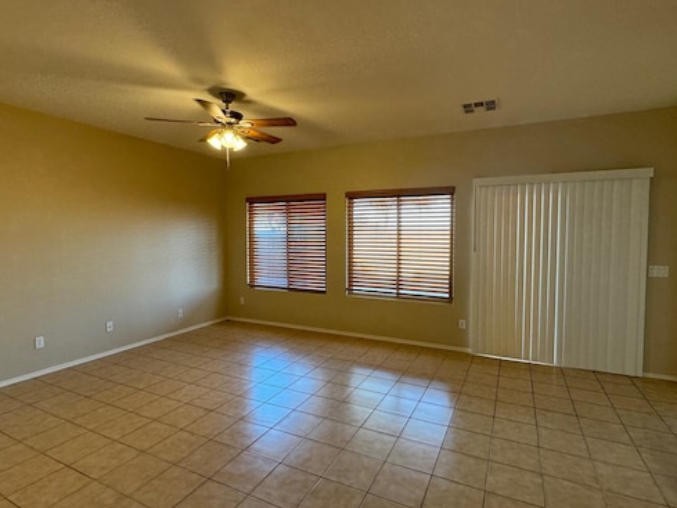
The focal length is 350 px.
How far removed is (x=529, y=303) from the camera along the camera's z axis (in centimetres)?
399

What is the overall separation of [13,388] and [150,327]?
157cm

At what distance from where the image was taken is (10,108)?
3.56 m

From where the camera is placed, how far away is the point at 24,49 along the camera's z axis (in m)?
2.47

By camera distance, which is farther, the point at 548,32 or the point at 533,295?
the point at 533,295

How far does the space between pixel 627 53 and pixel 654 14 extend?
0.48 meters

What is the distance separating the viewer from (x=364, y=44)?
2.33m

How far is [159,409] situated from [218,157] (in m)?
4.09

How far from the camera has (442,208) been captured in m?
4.46

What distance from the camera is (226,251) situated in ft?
20.3

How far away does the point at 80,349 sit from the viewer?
13.8ft

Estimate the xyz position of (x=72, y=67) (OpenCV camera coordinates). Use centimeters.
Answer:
(-205, -145, 272)

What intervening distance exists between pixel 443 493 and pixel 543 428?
1.18 m

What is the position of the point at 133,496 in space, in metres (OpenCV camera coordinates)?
(-1.20, 1.42, 2.10)

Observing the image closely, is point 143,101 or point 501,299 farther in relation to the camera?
point 501,299

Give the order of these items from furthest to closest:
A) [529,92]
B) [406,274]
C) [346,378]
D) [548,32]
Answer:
1. [406,274]
2. [346,378]
3. [529,92]
4. [548,32]

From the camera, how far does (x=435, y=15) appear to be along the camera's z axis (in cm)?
200

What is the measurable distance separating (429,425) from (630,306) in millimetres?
2598

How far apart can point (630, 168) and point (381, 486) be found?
390 centimetres

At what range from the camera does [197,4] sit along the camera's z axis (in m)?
1.95

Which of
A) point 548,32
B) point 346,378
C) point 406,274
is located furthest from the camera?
point 406,274

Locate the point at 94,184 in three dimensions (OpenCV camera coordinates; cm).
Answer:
(-295, -84, 429)
